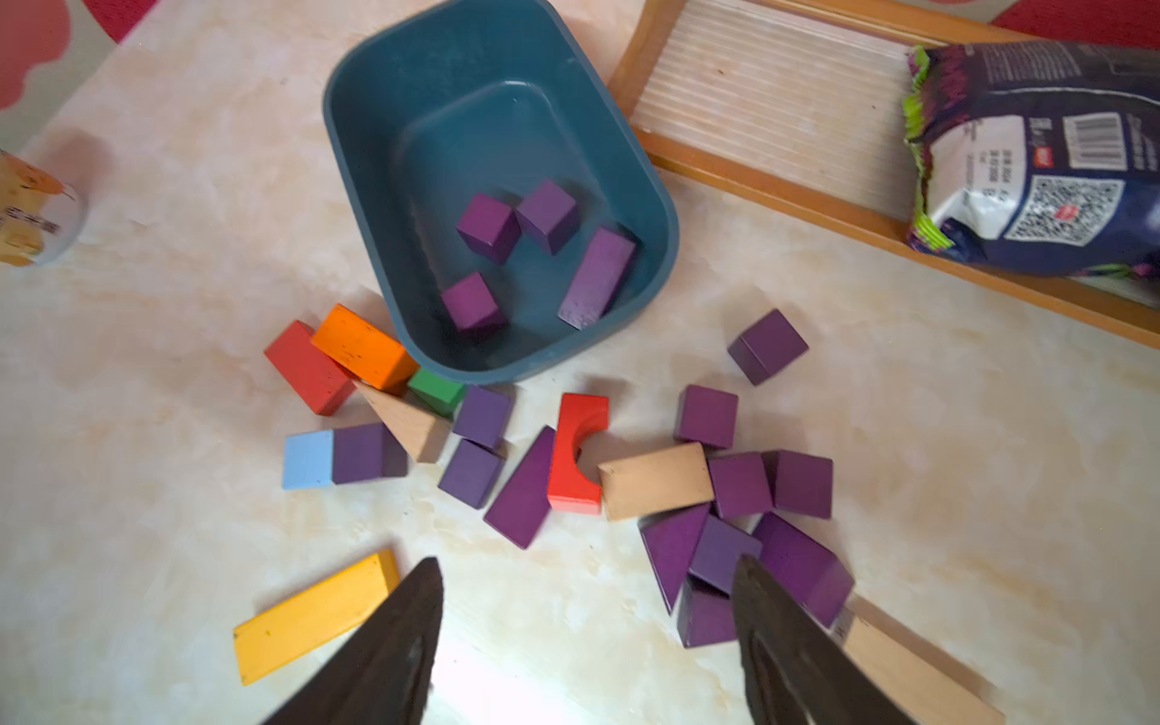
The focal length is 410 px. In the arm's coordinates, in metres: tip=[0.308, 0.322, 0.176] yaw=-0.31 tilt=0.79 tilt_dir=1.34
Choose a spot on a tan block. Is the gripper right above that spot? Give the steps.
Tan block: pixel (657, 480)
Going straight down, the gripper lands at: (603, 530)
Error right in the image ≈ 0.031 m
Error up in the image ≈ 0.026 m
Image right, in the arm's axes = (cos(yaw), sin(yaw)) = (cos(-0.31), sin(-0.31)) = (0.952, -0.305)
Image up, in the arm's axes = (-sin(yaw), cos(yaw)) = (0.305, 0.952)
Move = error right × image right + error up × image up = 0.031 × (0.952, -0.305) + 0.026 × (0.305, 0.952) = (0.037, 0.015) m
Goal = tip + move = (0.308, 0.322) + (0.037, 0.015) = (0.345, 0.337) m
Length of the move = √(0.037² + 0.015²) = 0.040 m
Lined up (within 0.02 m)? 0.040 ≥ 0.02, so no
